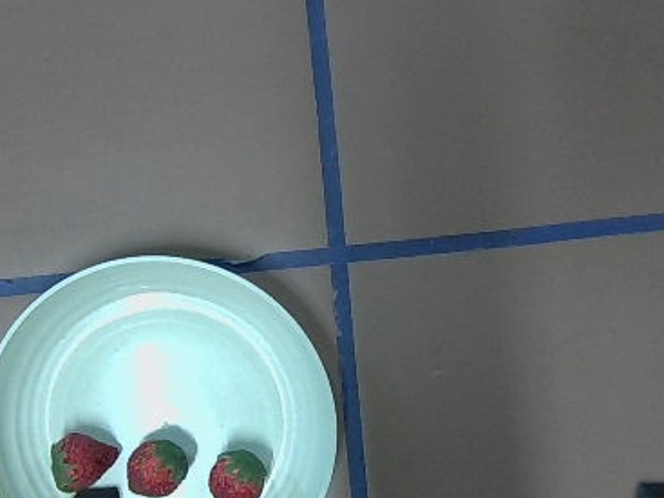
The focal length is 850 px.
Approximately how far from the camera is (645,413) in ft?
1.608

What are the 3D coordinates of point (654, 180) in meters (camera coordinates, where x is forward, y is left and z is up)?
(0.480, -0.180, 0.038)

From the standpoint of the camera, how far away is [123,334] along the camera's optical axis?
47.3 centimetres

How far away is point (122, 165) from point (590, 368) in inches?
11.42

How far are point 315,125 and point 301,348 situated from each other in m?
0.123

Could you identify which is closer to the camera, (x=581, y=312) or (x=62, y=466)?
(x=62, y=466)

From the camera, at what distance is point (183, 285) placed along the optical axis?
465 mm

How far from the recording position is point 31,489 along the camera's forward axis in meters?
0.472

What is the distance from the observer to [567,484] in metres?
0.492

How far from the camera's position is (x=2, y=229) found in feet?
1.558

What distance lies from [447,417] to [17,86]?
30.6cm

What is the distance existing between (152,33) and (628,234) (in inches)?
11.30

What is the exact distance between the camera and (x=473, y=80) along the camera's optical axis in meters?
0.475

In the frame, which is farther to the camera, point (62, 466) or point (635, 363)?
point (635, 363)

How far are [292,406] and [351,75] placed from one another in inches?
7.37

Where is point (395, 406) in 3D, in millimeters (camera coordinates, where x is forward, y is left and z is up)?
(487, -37, -91)

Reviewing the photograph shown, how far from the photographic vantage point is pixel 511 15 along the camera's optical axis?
0.472m

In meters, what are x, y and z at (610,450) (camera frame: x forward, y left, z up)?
(0.491, -0.163, -0.117)

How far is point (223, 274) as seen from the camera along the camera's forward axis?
17.85 inches

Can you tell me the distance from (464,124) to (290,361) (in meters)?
0.163
